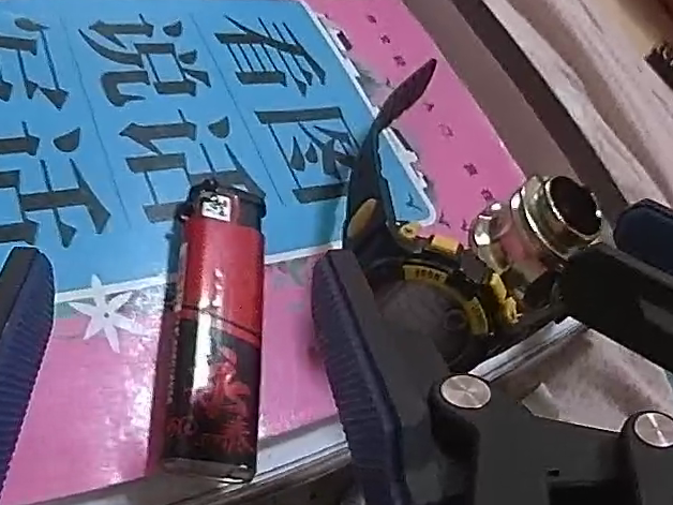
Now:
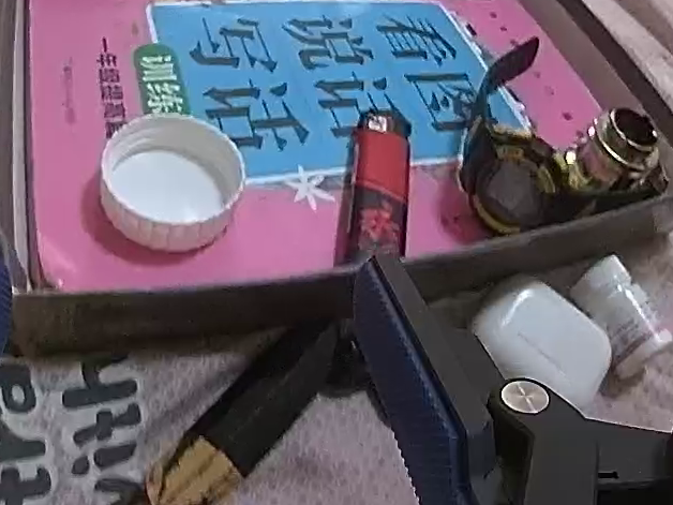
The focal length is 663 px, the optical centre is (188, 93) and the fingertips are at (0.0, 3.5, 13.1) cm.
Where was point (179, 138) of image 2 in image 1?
out of view
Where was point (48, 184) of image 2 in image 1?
out of view
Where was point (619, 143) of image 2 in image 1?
[555, 226]
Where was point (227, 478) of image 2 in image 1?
out of view
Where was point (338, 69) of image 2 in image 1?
[158, 103]
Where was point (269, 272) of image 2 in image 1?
[41, 479]
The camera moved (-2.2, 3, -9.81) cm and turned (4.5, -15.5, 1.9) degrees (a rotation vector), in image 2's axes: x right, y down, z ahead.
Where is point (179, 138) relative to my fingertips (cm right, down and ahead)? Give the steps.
Match in image 1: out of view, so can't triangulate
Depth by eye ≈ 24.2 cm
Right of the camera = (x − centre x) × depth / focal length = (179 − 188) × 24.2 / 663 = -0.3 cm
Down from the camera = (y − centre y) × depth / focal length = (138 − 93) × 24.2 / 663 = 1.6 cm
From the fingertips = (right, down, depth) − fingertips = (-0.3, 1.6, 24.2) − (0.0, 3.5, 13.1) = (-0.3, -1.9, 11.1) cm
Between the fingers? no
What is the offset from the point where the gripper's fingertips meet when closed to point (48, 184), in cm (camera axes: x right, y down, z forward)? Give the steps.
Match in image 1: out of view, so can't triangulate
Depth by eye ≈ 23.4 cm
Right of the camera ≈ -5.1 cm
Down from the camera ≈ 3.3 cm
From the fingertips = (right, down, depth) − fingertips = (-5.1, 3.3, 23.4) − (0.0, 3.5, 13.1) = (-5.1, -0.2, 10.3) cm
Between the fingers? no
